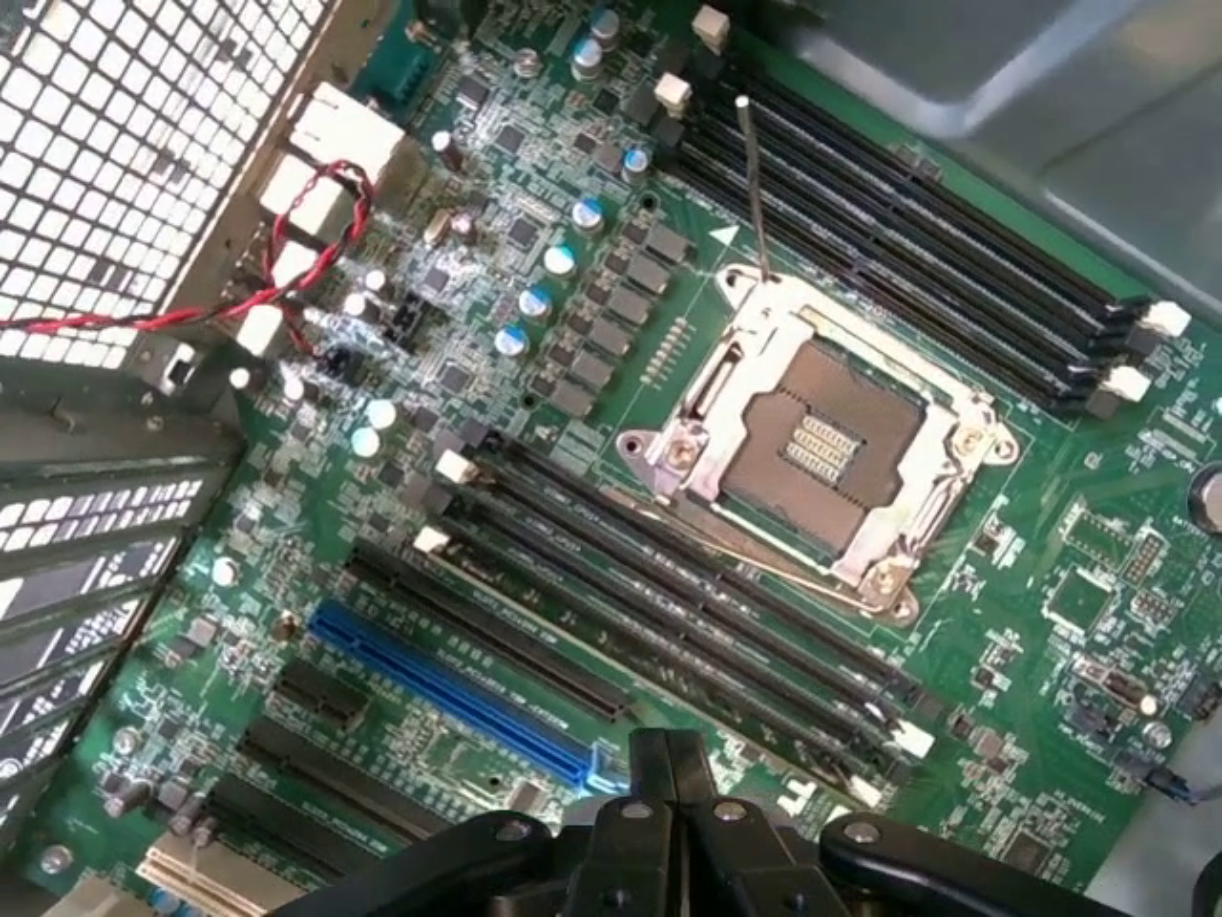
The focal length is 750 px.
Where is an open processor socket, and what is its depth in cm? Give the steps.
Pixel: (823, 449)
Edge pixels: (697, 375), (940, 526)
Span in pixels = sqrt((940 - 697)^2 + (526 - 375)^2) = 286 px
True span ≈ 8.4 cm
Distance from the camera = focal length * true span / span in pixels = 750 * 8.4 / 286 = 22.0 cm
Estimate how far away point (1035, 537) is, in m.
0.22
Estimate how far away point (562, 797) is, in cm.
22.5
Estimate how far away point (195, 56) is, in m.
0.15
